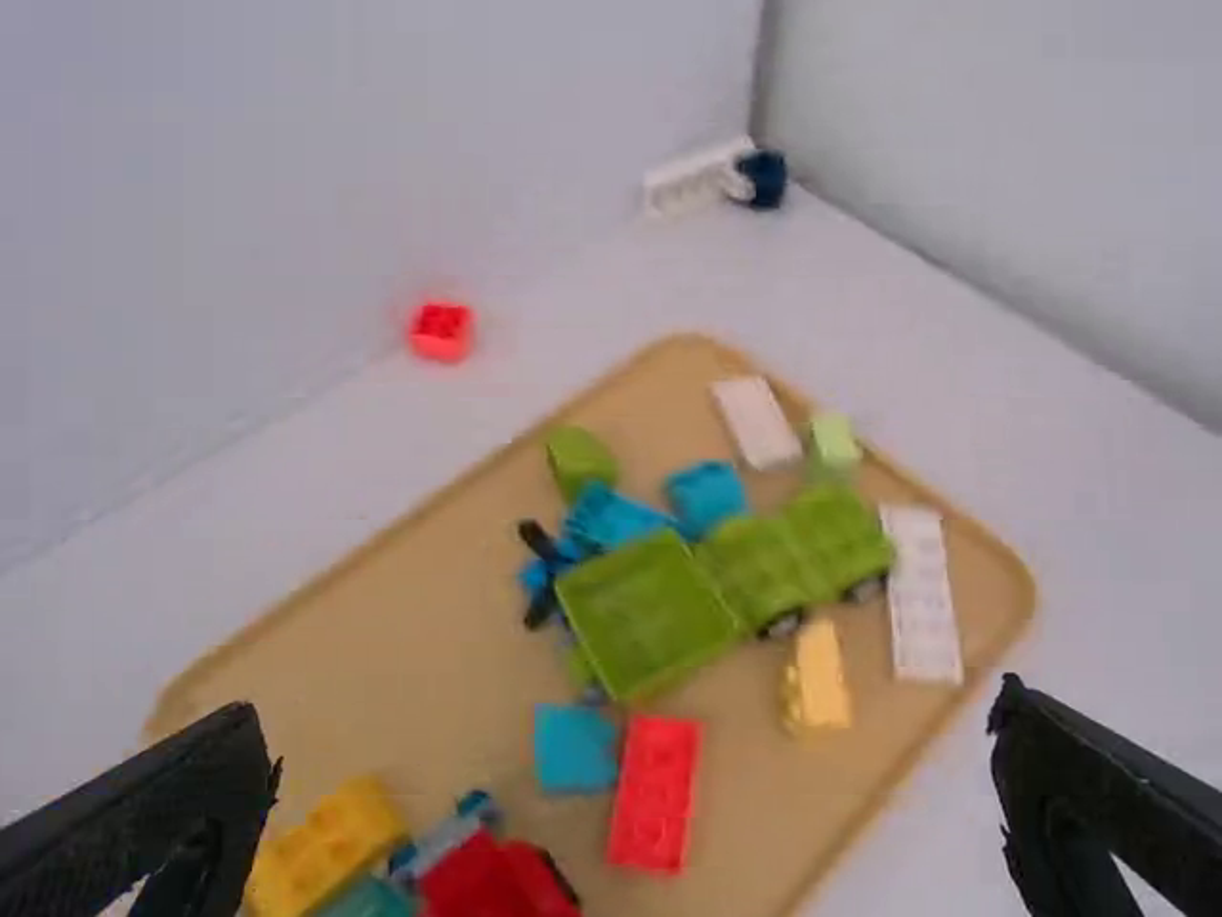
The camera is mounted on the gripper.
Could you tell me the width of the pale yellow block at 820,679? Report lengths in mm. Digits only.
27

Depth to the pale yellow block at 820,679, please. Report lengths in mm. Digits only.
332

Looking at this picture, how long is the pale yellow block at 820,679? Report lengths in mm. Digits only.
46

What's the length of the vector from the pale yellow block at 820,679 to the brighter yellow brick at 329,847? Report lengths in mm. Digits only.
218

